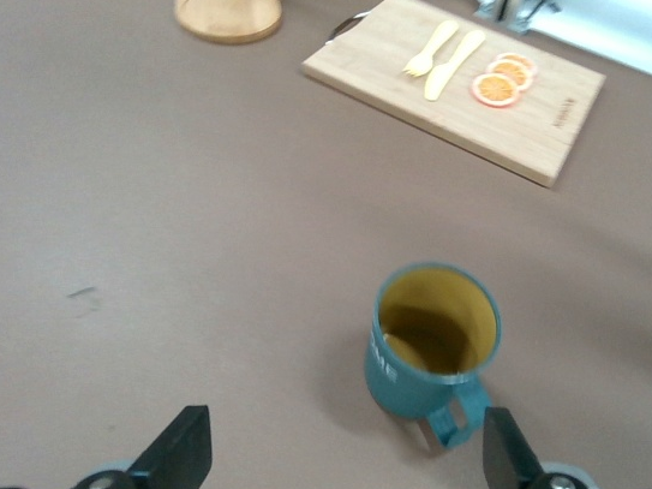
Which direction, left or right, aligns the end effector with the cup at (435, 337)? Right.
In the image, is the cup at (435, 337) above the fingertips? Yes.
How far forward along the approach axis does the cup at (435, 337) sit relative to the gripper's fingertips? About 8.6 in.
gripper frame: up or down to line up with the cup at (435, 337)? Down.
